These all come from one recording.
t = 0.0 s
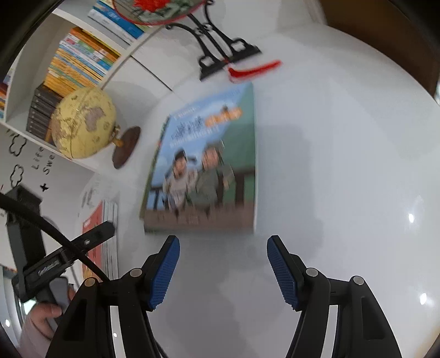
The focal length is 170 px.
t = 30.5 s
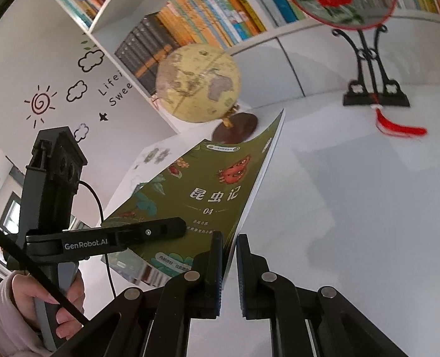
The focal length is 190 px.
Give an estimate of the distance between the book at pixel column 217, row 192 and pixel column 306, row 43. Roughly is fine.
389 millimeters

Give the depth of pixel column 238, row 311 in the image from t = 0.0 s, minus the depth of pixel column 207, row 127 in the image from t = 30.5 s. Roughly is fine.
-486 millimeters

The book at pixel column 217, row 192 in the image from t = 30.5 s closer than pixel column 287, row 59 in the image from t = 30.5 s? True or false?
True

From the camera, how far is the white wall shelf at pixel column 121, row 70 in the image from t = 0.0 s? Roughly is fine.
299 millimeters

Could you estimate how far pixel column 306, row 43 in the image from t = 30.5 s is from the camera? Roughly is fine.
320 millimeters

